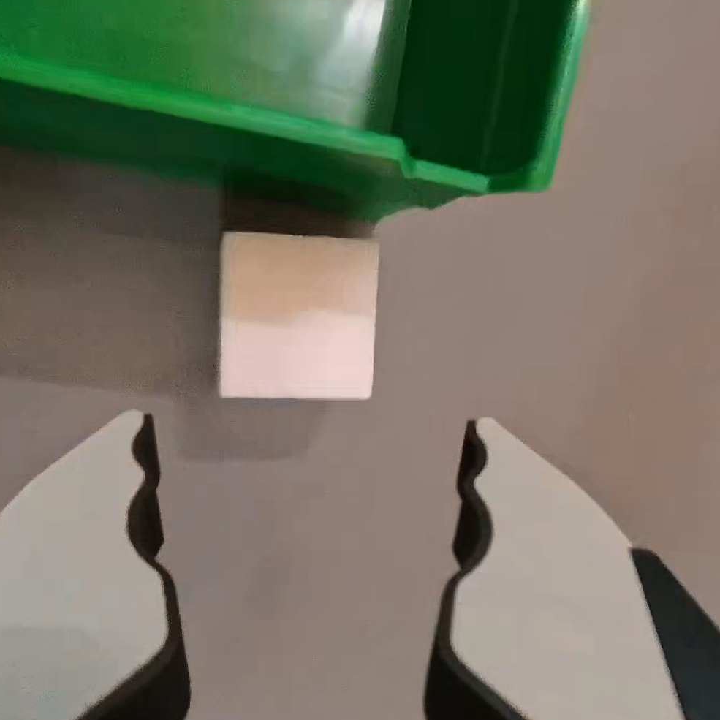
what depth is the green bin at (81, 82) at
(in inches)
4.7 inches

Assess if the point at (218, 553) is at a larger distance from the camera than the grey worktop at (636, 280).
No

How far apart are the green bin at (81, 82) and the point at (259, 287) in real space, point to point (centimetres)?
7.5 centimetres

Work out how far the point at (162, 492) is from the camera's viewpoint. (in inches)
8.6 inches

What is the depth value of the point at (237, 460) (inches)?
8.9 inches

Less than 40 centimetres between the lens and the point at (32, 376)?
Yes

